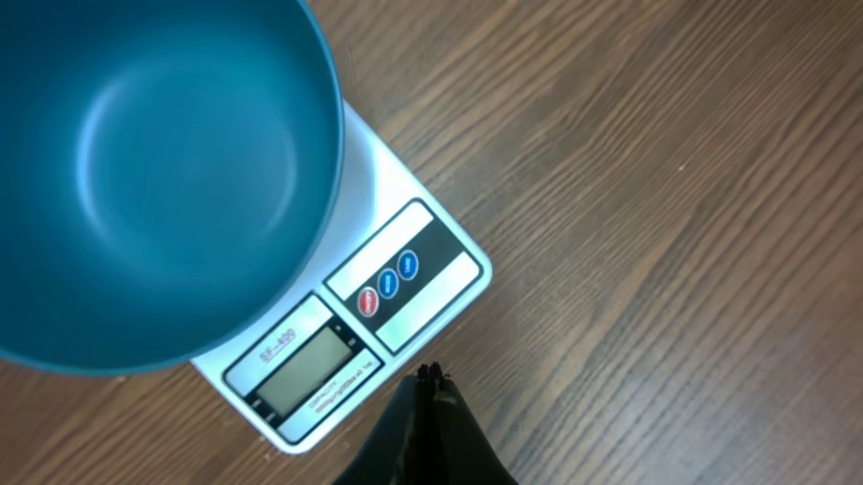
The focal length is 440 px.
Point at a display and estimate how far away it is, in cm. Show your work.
Position in the image: (301, 376)
Edge pixels: (270, 404), (340, 339)
Apparent size = √((340 − 270)² + (404 − 339)²) = 96 px
True size ≈ 5.1 cm
Depth = focal length × true size / apparent size = 440 × 5.1 / 96 = 23.4 cm
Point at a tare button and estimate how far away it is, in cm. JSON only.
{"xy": [409, 263], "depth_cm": 23.2}
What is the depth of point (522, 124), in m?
0.254
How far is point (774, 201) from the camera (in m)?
0.254
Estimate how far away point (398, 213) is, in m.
0.231
